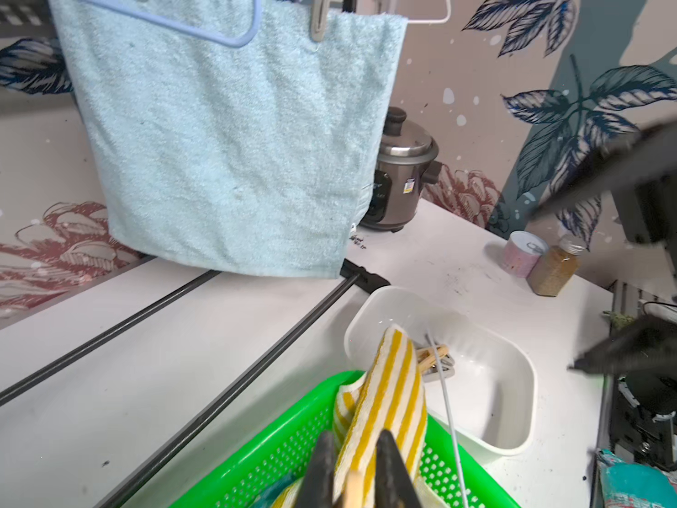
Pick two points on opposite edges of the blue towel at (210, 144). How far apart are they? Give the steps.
True span ~ 24.9 cm
Endpoints: (195, 265), (224, 46)
Span in pixels = sqrt((224 - 195)**2 + (265 - 46)**2) = 221 px
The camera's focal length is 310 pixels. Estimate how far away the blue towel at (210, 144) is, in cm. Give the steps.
Distance = focal length * true span / span in pixels = 310 * 24.9 / 221 = 34.9 cm
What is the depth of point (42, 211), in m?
0.435
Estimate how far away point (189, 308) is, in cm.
48.2
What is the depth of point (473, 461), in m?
0.284
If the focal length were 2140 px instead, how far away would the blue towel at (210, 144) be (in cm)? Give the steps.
Distance = focal length * true span / span in pixels = 2140 * 24.9 / 221 = 241.1 cm
